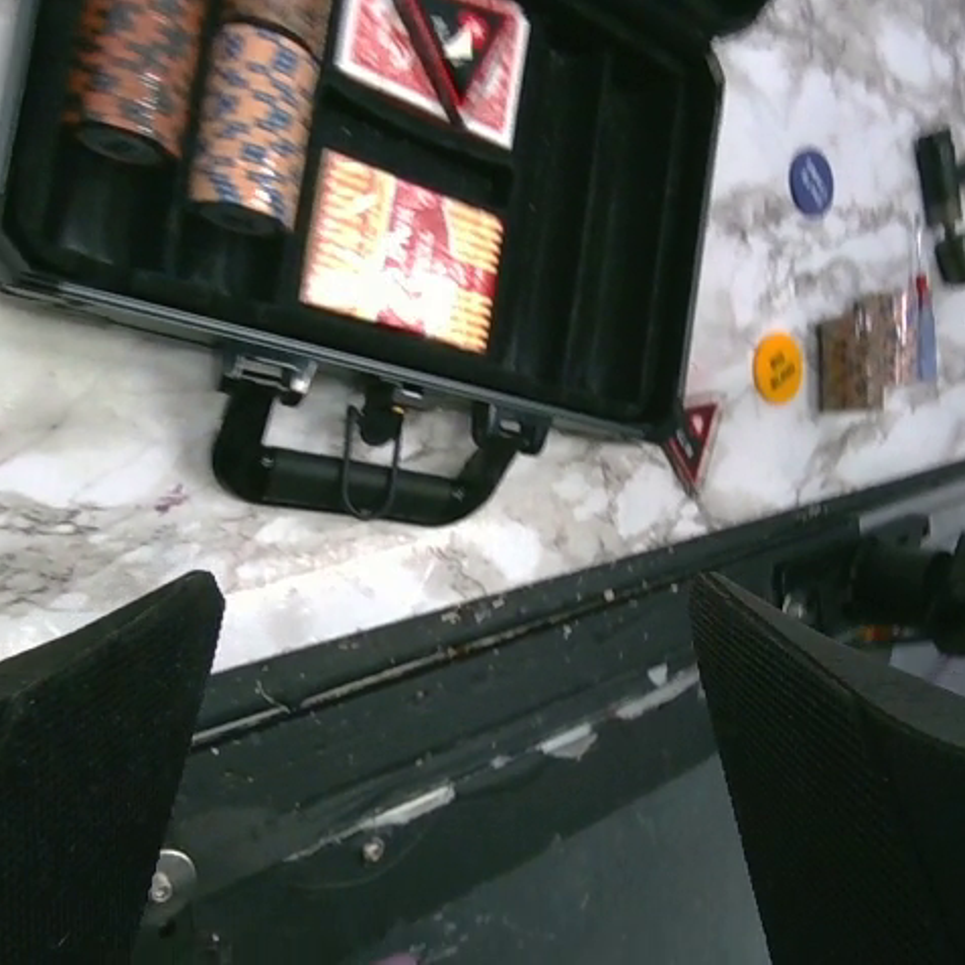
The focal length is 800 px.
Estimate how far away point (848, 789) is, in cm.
8.6
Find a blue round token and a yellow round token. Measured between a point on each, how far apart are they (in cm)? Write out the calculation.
Blue round token: at (809, 173), depth ≈ 55.4 cm
Yellow round token: at (777, 361), depth ≈ 54.2 cm
Difference across the image ≈ 13.8 cm
Depth difference = 55.4 - 54.2 = 1.2 cm
Distance = sqrt(difference across the image^2 + depth difference^2) = sqrt(13.8^2 + 1.2^2) = 13.9 cm
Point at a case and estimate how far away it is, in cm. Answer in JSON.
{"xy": [597, 193], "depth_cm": 42.9}
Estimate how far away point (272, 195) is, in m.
0.297
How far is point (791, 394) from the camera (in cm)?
55.3
